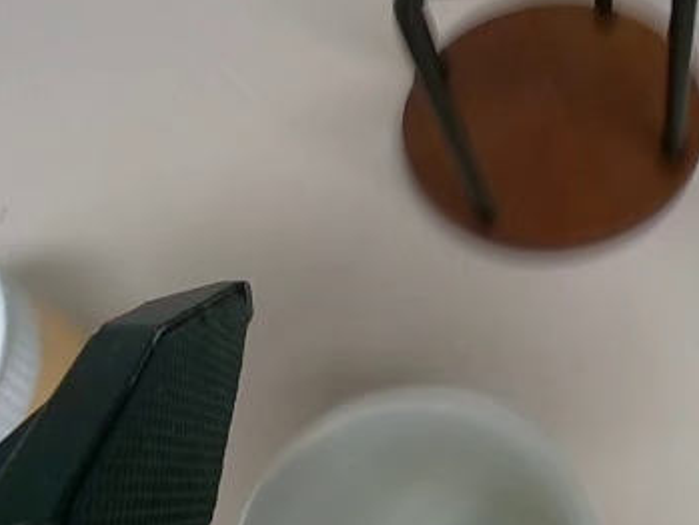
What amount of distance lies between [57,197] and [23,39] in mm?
102

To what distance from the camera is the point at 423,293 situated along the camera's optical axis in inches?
10.68

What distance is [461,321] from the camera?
0.263 meters

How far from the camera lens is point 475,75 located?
0.289m

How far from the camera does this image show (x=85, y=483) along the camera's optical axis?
6.4 centimetres

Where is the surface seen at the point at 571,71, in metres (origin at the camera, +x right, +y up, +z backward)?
(0.080, 0.069, -0.276)

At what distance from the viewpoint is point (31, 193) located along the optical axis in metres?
0.353

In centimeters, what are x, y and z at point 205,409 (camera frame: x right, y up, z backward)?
(-1.6, -1.6, -8.9)

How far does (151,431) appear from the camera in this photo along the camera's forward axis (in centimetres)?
7.4

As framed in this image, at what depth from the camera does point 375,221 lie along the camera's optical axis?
288mm

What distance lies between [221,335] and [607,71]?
21.9 cm

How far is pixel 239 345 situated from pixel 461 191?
0.184 meters

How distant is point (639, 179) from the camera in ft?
0.828

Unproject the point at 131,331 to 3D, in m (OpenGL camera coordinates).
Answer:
(-0.021, -0.007, -0.081)

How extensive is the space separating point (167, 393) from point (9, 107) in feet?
1.127

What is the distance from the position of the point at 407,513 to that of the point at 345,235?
0.101 metres

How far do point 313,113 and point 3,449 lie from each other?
255mm

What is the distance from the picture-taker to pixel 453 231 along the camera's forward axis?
0.906ft
